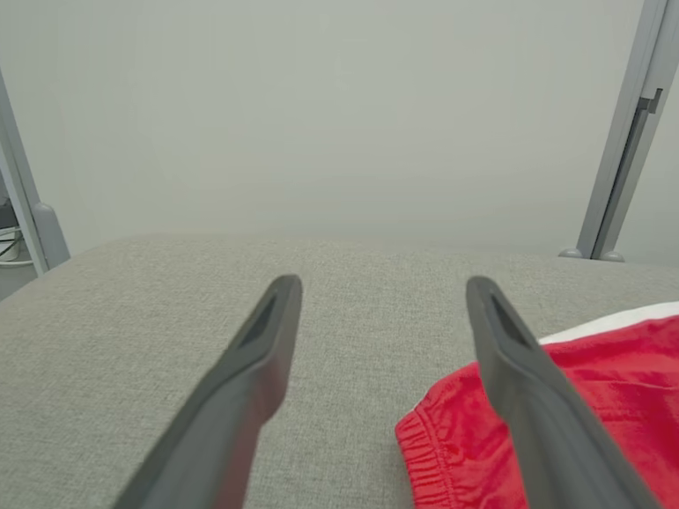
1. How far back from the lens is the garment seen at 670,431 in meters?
0.178m
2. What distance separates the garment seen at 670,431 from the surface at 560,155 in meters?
0.540m
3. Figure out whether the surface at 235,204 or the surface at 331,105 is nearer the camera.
the surface at 331,105
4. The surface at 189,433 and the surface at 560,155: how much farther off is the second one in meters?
0.559m
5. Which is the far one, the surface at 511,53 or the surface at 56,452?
the surface at 511,53
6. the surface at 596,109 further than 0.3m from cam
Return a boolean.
true
